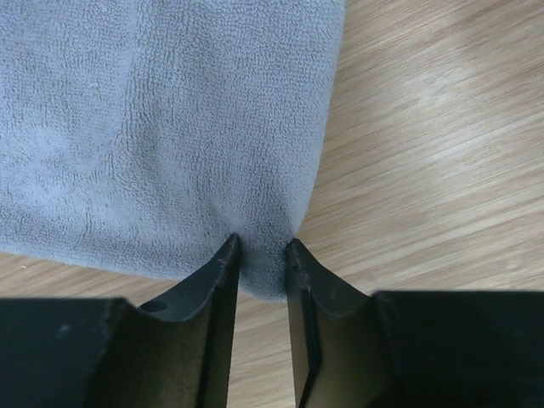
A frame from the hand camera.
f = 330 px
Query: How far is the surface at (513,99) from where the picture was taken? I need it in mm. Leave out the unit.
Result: 127
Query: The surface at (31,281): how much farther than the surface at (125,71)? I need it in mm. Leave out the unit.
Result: 46
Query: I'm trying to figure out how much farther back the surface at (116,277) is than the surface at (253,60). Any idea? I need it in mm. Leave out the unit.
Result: 42
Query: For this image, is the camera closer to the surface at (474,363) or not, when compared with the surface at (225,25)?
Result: yes
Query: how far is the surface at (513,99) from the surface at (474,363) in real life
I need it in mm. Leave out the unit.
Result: 133
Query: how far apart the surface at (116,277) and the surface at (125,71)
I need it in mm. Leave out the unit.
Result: 98
